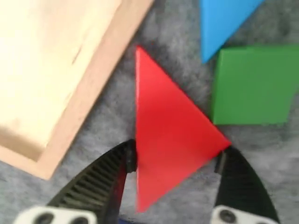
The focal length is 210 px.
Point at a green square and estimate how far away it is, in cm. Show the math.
Pixel: (254, 84)
Opposite edges: (254, 45), (254, 124)
Size in the image = 124 - 45 = 79 px
True size ≈ 3.6 cm
Depth = focal length * true size / size in the image = 210 * 3.6 / 79 = 9.6 cm
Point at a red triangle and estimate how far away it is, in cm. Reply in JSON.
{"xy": [173, 131], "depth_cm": 10.4}
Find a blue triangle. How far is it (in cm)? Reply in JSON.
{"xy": [224, 23], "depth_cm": 8.1}
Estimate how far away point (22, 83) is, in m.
0.100
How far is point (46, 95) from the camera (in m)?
0.102
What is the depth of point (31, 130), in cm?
11.1
